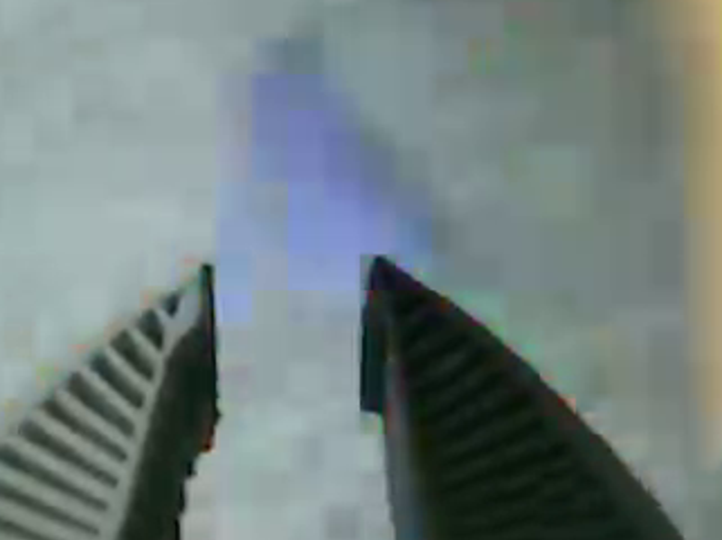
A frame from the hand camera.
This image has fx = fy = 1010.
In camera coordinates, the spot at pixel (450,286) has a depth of 0.195 m.
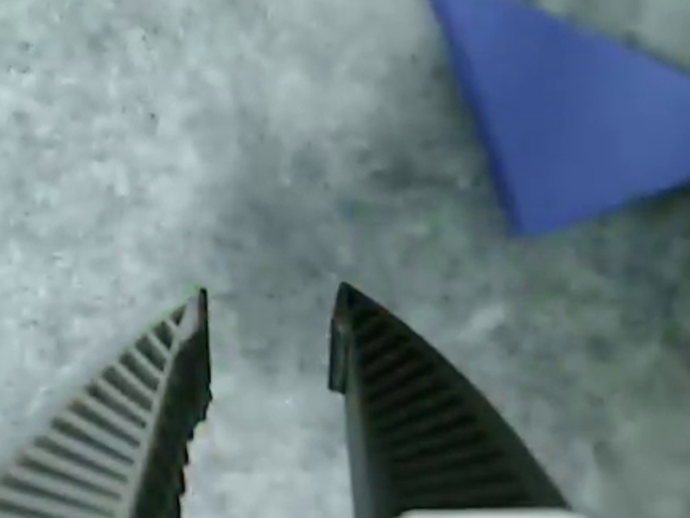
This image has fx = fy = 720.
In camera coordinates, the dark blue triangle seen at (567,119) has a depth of 0.112 m.
